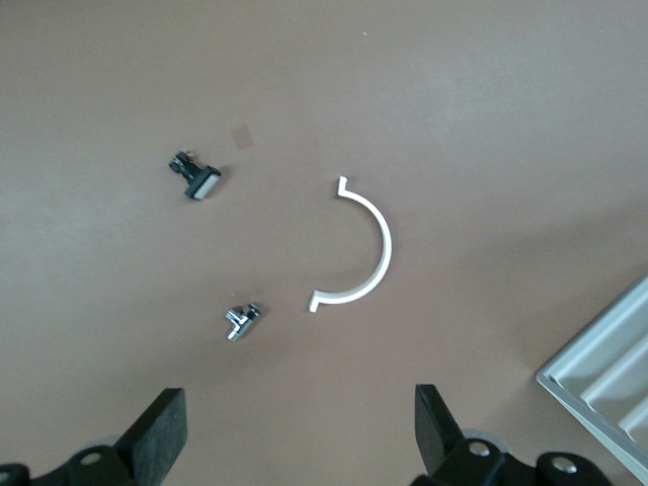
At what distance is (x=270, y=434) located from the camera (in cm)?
60.9

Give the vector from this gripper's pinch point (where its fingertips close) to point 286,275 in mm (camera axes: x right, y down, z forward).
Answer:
(-49, -21, 408)

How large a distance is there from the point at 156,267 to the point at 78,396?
0.239 meters

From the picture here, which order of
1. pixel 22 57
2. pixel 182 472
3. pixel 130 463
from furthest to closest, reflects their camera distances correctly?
1. pixel 182 472
2. pixel 22 57
3. pixel 130 463

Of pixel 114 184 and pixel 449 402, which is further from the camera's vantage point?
pixel 449 402

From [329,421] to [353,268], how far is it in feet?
0.803

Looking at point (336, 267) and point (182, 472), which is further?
point (182, 472)

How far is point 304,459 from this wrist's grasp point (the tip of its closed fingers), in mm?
528

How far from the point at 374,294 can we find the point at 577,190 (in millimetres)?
328

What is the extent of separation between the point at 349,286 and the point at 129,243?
1.063 feet

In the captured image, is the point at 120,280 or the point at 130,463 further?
the point at 120,280

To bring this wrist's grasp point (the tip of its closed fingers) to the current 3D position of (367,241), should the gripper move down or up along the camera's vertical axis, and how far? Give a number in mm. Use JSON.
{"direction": "up", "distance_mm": 71}

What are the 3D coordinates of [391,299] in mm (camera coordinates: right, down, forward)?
(95, 76, 580)

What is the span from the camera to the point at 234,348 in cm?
58.7

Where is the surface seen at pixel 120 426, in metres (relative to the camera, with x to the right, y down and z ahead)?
(-0.318, 0.277, 0.601)

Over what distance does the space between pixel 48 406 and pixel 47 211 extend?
0.299m

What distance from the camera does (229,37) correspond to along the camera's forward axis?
0.522 meters

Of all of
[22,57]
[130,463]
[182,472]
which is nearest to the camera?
[130,463]

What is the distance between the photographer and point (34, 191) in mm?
547

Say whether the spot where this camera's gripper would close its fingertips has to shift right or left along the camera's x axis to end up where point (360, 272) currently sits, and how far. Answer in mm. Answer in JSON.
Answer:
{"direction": "right", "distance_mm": 60}

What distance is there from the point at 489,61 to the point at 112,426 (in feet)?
2.529

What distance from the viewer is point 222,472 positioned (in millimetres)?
617

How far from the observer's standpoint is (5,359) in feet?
1.914

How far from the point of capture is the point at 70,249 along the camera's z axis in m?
0.560

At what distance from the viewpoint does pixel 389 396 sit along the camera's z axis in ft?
1.977

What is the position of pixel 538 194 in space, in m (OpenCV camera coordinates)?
(0.303, -0.075, 0.560)

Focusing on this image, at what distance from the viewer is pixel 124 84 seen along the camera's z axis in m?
0.528
